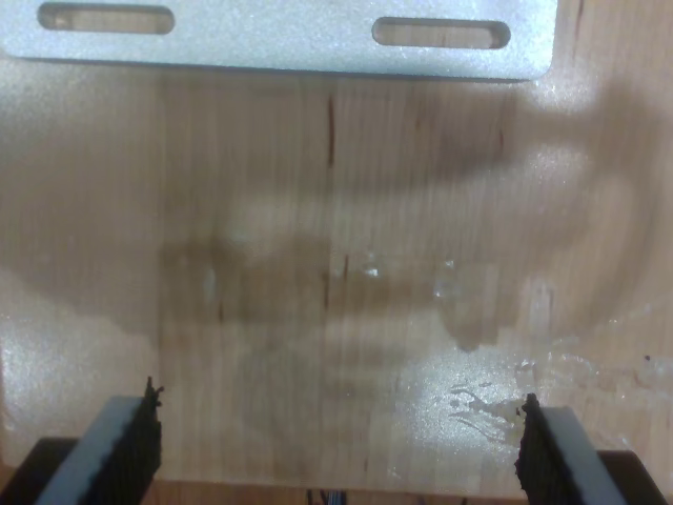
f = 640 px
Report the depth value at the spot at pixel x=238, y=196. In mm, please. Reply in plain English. From the viewpoint of this photo, the spot at pixel x=238, y=196 is 158 mm away.
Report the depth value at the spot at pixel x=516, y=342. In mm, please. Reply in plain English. From the viewpoint of this photo, the spot at pixel x=516, y=342 is 166 mm away.
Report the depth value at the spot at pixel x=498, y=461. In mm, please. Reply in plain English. From the viewpoint of this photo, the spot at pixel x=498, y=461 is 174 mm away.
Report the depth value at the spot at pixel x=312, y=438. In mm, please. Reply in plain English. From the viewpoint of this photo, the spot at pixel x=312, y=438 is 174 mm away.
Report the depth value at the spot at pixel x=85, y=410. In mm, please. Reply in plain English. From the viewpoint of this photo, the spot at pixel x=85, y=410 is 173 mm away.
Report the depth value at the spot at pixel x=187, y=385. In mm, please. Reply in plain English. From the viewpoint of this photo, the spot at pixel x=187, y=385 is 171 mm away.
